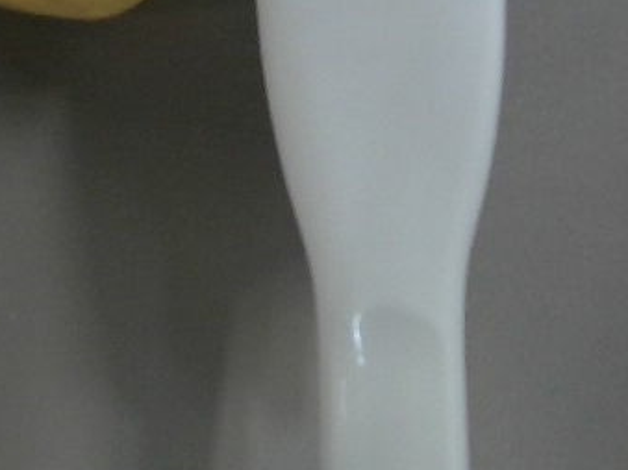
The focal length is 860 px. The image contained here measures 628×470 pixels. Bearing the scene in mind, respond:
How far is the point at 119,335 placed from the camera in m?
0.211

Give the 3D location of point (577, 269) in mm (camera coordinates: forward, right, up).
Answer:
(227, 70, -9)

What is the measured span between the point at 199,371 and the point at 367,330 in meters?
0.101

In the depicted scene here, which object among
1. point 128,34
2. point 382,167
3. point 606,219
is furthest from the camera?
point 606,219

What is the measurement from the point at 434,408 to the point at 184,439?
10.8cm

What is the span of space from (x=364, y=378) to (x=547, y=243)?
4.60 inches

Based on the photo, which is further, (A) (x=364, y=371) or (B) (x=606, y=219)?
(B) (x=606, y=219)

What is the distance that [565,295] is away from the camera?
22.7 cm

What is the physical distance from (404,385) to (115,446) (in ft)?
0.374

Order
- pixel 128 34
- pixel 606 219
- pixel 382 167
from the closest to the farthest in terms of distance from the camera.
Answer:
1. pixel 382 167
2. pixel 128 34
3. pixel 606 219

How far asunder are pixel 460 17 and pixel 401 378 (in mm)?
52

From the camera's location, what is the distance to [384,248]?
0.403 ft

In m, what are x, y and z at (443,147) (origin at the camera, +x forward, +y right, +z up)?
(0.123, 0.019, 0.013)

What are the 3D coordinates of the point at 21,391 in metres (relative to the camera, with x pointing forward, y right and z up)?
(0.209, -0.071, -0.038)

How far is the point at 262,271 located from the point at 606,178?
9.4cm

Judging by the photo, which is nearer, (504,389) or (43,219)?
(43,219)

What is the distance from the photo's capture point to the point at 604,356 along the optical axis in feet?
0.755

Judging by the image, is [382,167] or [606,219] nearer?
[382,167]

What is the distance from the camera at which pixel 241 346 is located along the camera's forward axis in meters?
0.216

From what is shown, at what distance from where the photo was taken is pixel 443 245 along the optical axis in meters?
0.124

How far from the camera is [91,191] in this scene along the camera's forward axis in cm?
20.7

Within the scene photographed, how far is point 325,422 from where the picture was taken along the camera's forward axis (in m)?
0.126

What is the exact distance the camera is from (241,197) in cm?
21.2
